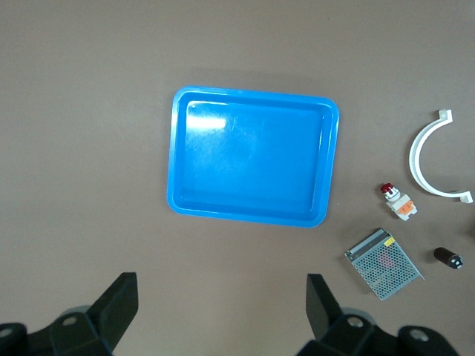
1. The blue tray at pixel (x=253, y=152): how wide?
The blue tray at pixel (x=253, y=152) is approximately 33.4 cm in width.
2. Report the depth value at the blue tray at pixel (x=253, y=152).
The depth at the blue tray at pixel (x=253, y=152) is 61.2 cm.
